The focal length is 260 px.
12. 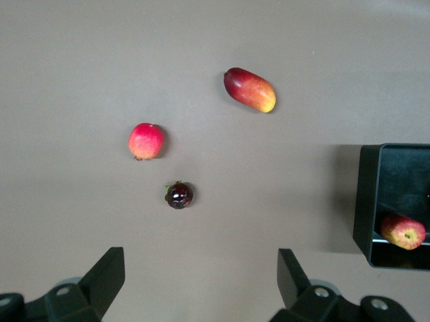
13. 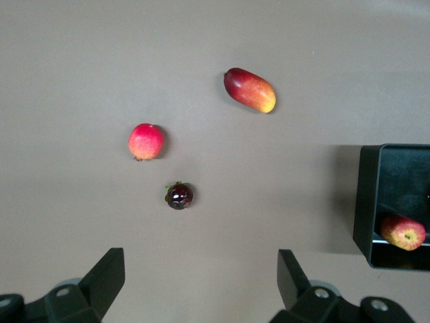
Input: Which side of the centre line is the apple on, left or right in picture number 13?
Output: right
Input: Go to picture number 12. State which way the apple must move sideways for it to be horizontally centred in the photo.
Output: left
